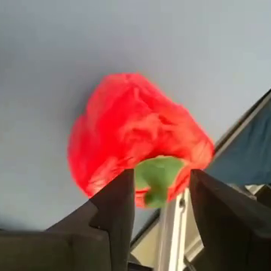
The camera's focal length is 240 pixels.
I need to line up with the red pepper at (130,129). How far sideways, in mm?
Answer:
14mm left.
